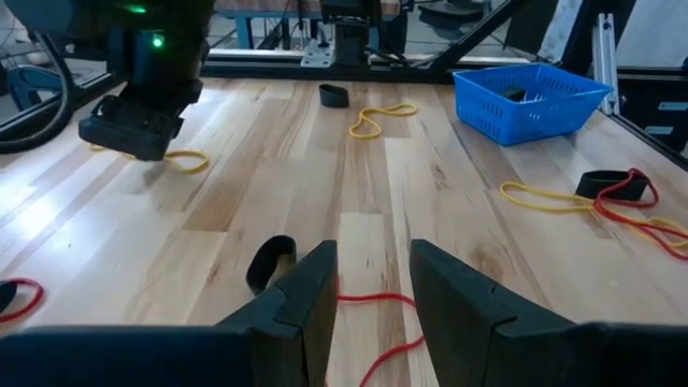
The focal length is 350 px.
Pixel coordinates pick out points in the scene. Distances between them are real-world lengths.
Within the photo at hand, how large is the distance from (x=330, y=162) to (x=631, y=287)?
0.871ft

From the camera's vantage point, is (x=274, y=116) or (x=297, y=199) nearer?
(x=297, y=199)

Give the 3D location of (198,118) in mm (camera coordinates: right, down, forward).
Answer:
(-190, -100, 446)

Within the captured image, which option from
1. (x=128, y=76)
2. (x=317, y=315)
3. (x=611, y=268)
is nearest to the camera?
(x=317, y=315)

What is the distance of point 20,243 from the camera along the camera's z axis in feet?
0.847

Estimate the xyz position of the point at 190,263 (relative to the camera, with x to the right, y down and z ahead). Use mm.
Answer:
(-110, 48, 246)

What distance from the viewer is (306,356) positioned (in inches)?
2.39

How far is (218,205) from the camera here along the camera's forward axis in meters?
0.301

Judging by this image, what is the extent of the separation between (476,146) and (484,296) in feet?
1.179

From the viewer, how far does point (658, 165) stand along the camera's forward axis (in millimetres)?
371

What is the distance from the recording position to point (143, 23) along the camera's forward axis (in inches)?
9.77

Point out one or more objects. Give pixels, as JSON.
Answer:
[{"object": "red band", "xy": [375, 301]}]

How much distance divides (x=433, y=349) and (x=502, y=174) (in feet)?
0.997

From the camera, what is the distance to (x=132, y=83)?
27.8 centimetres

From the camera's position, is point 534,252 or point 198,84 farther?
point 198,84

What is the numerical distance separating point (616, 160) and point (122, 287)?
478 mm

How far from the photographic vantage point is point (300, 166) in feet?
1.173

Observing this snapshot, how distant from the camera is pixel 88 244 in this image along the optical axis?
0.260 meters
